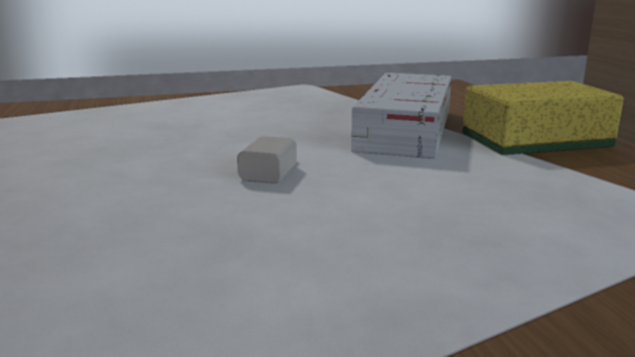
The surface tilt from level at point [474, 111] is 90°.
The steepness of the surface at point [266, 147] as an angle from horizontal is 0°.
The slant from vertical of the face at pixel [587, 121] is 0°.
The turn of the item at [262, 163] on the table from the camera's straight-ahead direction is 14°.
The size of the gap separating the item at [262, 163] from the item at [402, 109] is 4.6 cm.
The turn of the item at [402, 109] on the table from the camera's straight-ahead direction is 15°.
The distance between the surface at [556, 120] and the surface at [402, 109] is 11.8 cm.
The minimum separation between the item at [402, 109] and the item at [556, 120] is 1.6 cm.
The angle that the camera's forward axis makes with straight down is 70°.
